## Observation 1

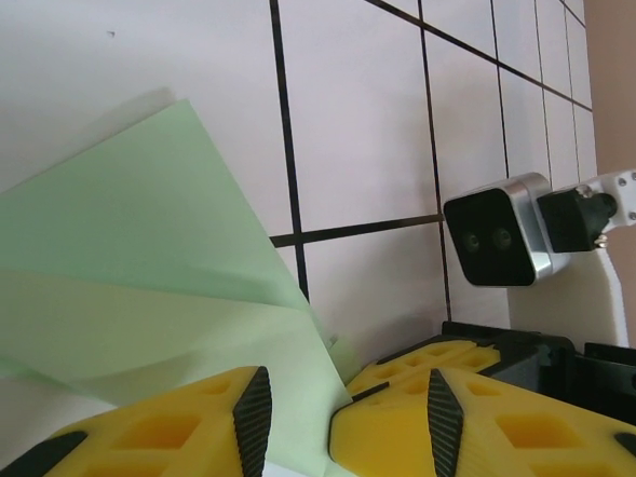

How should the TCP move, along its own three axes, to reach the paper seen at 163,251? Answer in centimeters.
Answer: left 4.9 centimetres; up 1.7 centimetres; forward 3.0 centimetres
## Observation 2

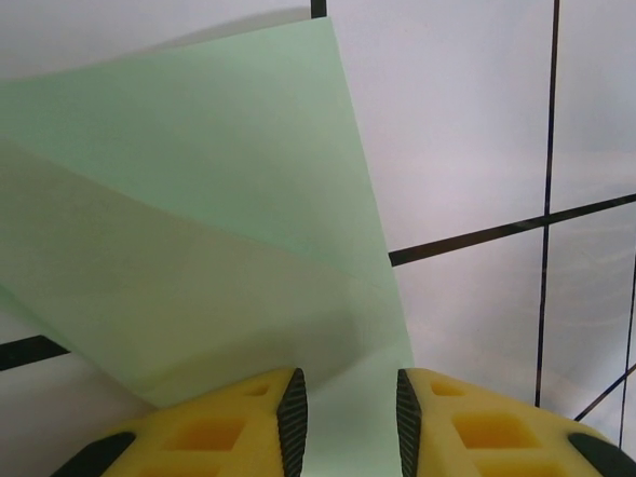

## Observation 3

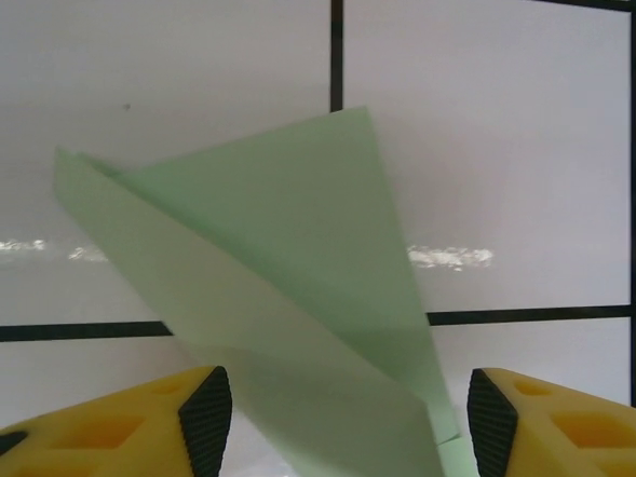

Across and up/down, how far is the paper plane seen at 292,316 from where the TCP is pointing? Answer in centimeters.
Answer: left 1.5 centimetres; up 0.1 centimetres
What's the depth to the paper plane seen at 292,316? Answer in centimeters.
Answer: 11.5 centimetres
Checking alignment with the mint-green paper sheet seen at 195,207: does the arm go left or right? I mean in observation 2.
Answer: left
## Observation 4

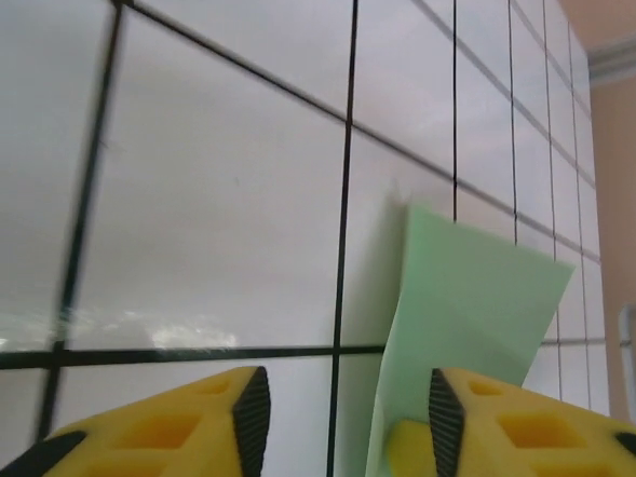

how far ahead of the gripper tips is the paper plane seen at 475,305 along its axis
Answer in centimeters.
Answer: 9.9 centimetres
